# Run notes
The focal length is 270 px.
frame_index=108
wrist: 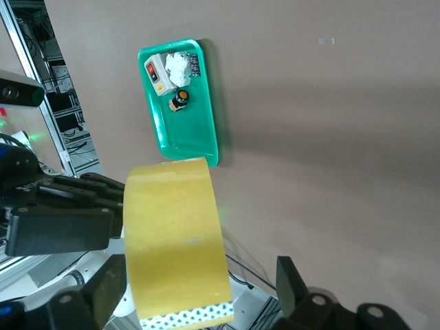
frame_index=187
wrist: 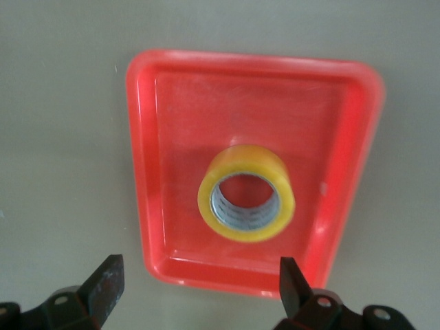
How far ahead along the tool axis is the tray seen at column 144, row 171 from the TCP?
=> 17.4 cm.
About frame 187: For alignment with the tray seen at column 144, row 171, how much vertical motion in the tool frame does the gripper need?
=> Up by 3.2 cm.
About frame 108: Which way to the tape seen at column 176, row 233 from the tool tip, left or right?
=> Left.
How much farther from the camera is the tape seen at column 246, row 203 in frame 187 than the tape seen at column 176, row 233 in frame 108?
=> 21.6 cm.
